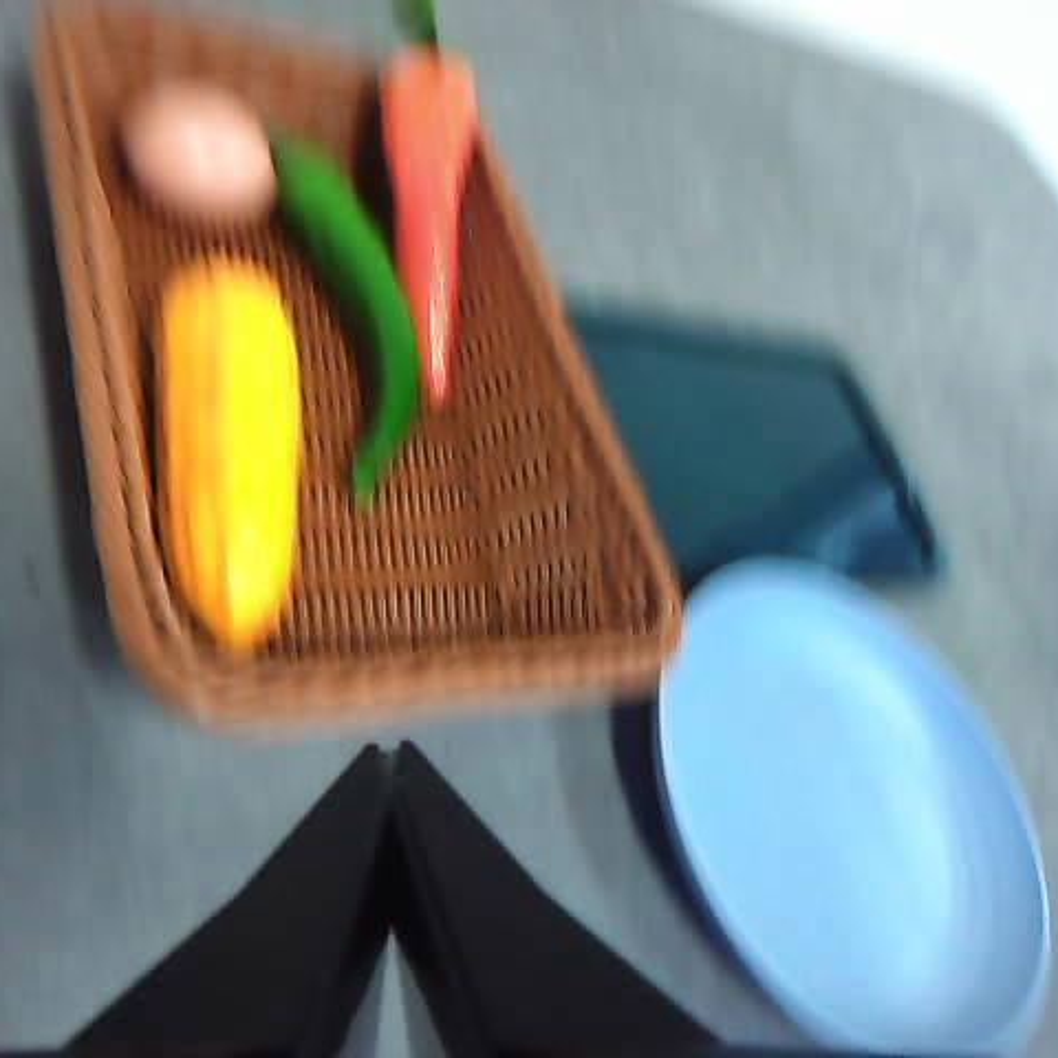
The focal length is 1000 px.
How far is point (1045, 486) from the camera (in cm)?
65.2
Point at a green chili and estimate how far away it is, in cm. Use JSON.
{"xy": [355, 309], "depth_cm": 39.7}
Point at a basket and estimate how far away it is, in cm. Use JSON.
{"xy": [530, 629], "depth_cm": 36.3}
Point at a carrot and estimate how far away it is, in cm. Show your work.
Location: (430, 186)
Edge pixels: (429, 47), (429, 400)
Apparent size = 400 - 47 = 353 px
Actual size ≈ 15.5 cm
Depth = focal length · actual size / apparent size = 1000 · 15.5 / 353 = 43.9 cm
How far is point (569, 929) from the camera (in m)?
0.08
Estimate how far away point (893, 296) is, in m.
0.69
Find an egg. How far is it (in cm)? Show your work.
Location: (201, 150)
Edge pixels: (122, 154), (270, 154)
Apparent size = 270 - 122 = 148 px
Actual size ≈ 5.6 cm
Depth = focal length · actual size / apparent size = 1000 · 5.6 / 148 = 37.8 cm
